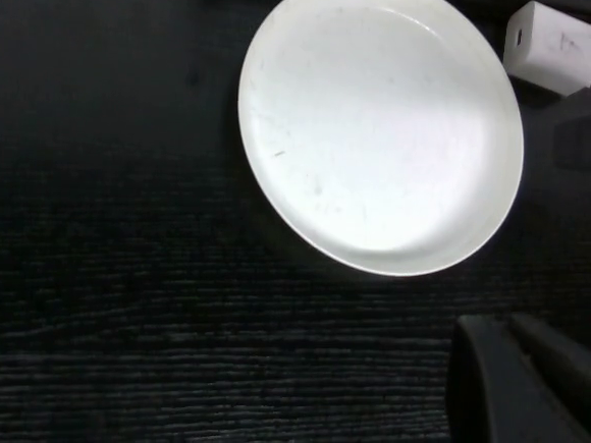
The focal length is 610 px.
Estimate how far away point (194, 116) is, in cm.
37.4
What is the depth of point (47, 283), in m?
0.326
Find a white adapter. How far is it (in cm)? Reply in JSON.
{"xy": [550, 43], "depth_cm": 42.6}
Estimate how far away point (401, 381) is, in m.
0.369
